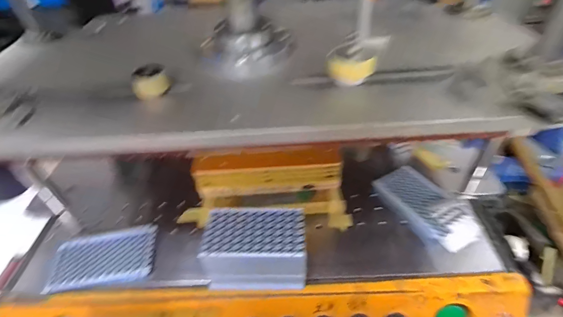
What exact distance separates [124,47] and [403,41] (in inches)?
19.04

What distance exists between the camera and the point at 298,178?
17.08 inches

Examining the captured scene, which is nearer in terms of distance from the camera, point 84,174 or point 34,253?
point 34,253

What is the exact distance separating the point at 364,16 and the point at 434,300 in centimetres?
36.0

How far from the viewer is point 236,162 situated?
0.42 metres

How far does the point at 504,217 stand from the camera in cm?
47.5

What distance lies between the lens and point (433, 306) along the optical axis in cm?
37.5

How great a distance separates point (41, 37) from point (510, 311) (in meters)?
0.77

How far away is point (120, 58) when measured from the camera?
0.56 metres

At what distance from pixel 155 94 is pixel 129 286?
0.24 meters

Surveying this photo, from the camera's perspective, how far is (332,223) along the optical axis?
17.53 inches

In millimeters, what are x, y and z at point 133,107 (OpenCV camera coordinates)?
(-171, -59, 360)

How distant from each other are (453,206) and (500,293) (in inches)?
4.62

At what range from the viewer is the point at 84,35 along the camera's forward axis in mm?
532

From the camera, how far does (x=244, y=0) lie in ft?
1.29

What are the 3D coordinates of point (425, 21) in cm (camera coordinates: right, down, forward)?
(23.4, -22.2, 50.5)

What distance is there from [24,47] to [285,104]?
17.29 inches

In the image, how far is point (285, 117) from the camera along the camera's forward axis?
39.3cm

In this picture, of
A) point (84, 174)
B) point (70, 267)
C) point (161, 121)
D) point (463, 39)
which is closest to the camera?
point (161, 121)

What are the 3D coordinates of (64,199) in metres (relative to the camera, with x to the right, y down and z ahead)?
(-0.364, 0.069, 0.522)

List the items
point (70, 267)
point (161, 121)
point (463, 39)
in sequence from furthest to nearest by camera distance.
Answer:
point (463, 39)
point (70, 267)
point (161, 121)

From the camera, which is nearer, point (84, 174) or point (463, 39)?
point (463, 39)

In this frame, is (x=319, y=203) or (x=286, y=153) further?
(x=319, y=203)
